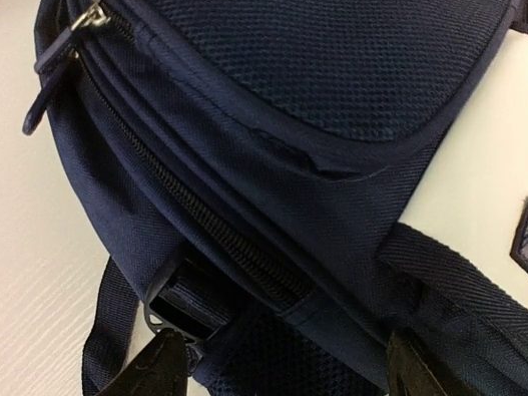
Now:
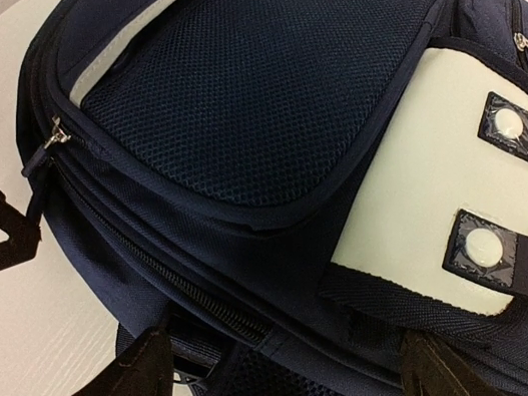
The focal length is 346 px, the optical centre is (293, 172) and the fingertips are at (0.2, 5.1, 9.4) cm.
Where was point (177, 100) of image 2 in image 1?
[261, 1]
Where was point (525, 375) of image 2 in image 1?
out of view
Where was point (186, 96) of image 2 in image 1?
[272, 0]
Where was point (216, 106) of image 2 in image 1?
[307, 20]
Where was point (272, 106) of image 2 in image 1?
[369, 36]
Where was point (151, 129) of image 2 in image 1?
[225, 25]
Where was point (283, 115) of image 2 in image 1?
[382, 48]
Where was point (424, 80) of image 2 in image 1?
[506, 58]
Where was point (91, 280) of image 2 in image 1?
[89, 203]
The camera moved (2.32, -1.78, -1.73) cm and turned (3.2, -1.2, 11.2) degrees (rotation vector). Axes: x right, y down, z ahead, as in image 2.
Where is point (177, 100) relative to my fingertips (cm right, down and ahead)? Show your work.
Match in image 1: (261, 1)
Lens distortion: too large to triangulate
Estimated depth ≈ 11.1 cm
Right of the camera ≈ -3.9 cm
Down from the camera ≈ -2.4 cm
Offset = (right, down, depth) − fingertips = (-3.9, -2.4, 11.1) − (0.2, 5.1, 9.4) = (-4.1, -7.5, 1.7) cm
Would closing now pinch that exact spot? no
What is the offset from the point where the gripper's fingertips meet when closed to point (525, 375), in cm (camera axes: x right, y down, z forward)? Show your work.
Match in image 1: out of view, so can't triangulate
Estimated depth ≈ 8.6 cm
Right of the camera ≈ 8.0 cm
Down from the camera ≈ 7.0 cm
Offset = (right, down, depth) − fingertips = (8.0, 7.0, 8.6) − (0.2, 5.1, 9.4) = (7.8, 1.9, -0.8) cm
Would closing now pinch that exact spot? no
